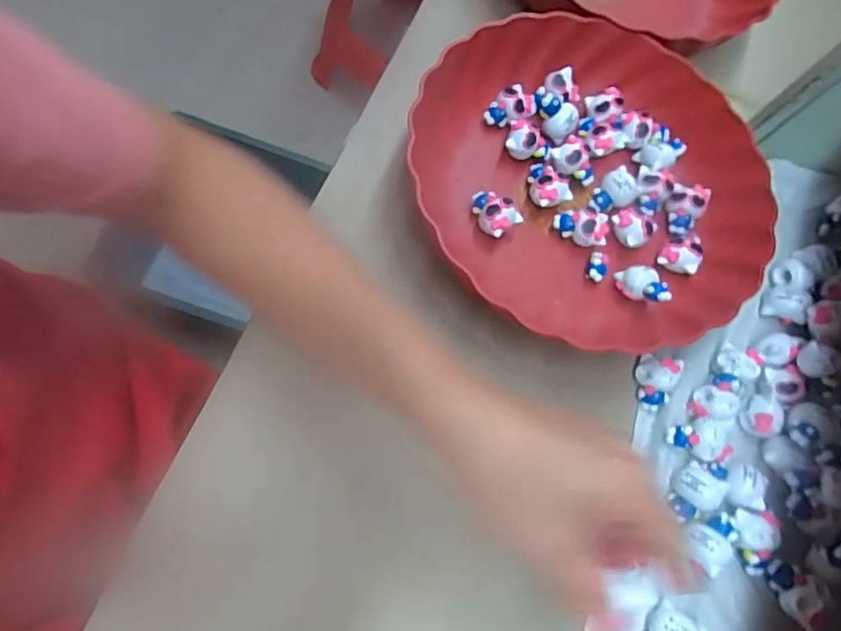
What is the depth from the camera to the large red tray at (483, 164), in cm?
36.9
